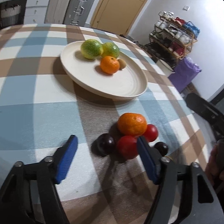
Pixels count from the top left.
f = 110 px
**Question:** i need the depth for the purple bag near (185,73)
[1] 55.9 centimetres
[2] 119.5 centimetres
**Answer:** 2

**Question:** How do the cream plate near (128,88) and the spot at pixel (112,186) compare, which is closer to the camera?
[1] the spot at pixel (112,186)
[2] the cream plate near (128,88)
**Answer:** 1

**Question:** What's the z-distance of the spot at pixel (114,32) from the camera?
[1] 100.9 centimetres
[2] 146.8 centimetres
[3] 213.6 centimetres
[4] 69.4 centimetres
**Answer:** 3

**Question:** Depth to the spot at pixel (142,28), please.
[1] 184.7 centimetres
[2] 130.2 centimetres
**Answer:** 1

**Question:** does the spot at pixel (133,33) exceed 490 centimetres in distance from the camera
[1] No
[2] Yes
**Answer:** 1

